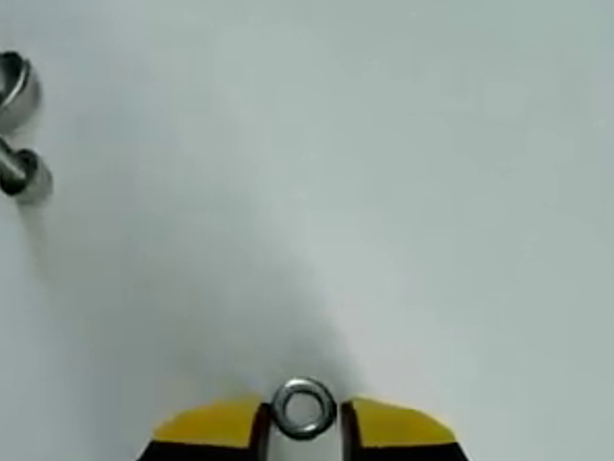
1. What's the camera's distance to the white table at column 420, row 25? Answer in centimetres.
Approx. 18.3 centimetres.
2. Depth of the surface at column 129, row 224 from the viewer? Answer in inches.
Approx. 5.7 inches.
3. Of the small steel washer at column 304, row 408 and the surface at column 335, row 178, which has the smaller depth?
The small steel washer at column 304, row 408.
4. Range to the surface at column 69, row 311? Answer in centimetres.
Approx. 13.3 centimetres.
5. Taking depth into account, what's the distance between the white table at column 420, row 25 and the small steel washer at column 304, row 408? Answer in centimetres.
Approx. 16.8 centimetres.
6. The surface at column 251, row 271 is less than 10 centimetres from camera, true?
Nope.
